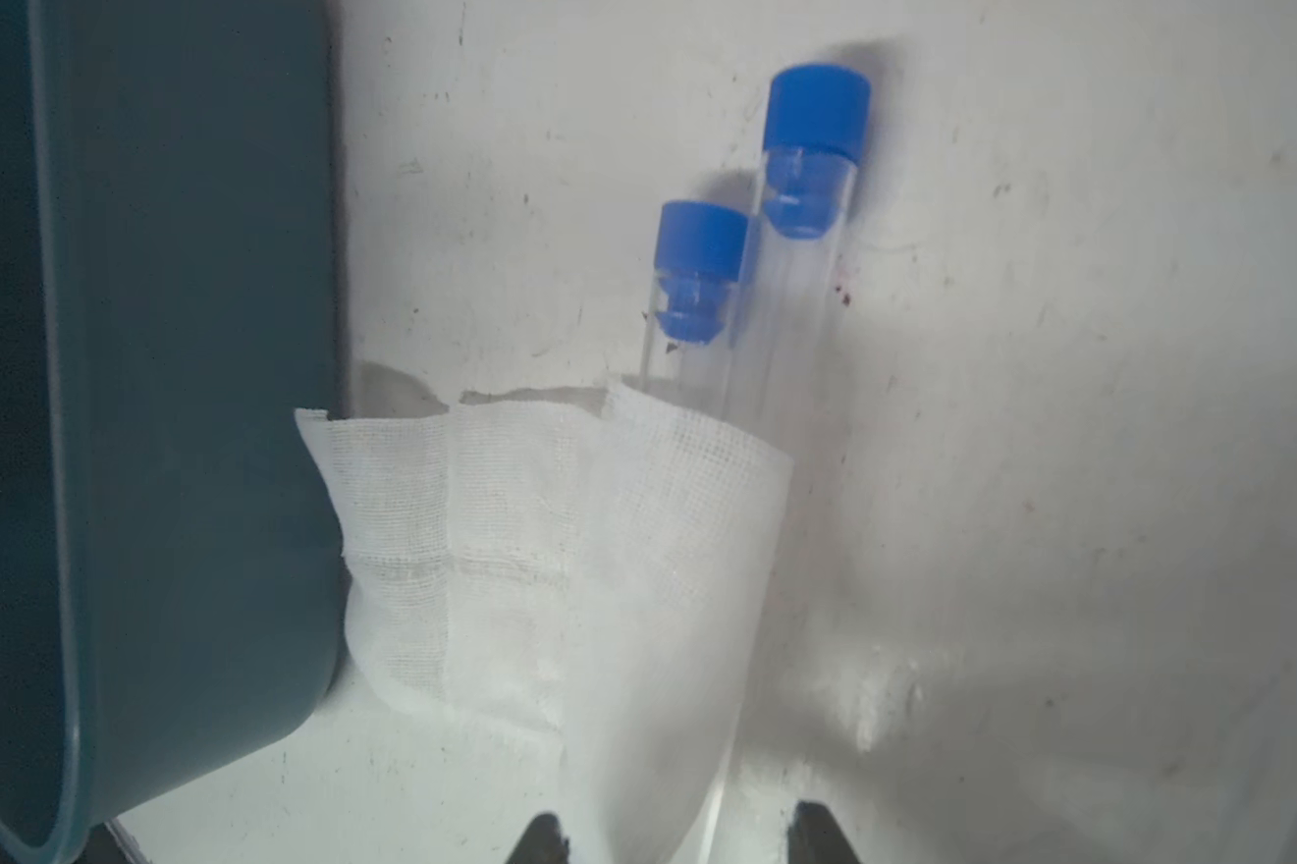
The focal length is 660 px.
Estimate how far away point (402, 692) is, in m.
0.168
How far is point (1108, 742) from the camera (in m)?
0.089
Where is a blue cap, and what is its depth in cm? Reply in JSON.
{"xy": [821, 95], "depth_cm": 9.7}
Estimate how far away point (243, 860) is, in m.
0.230
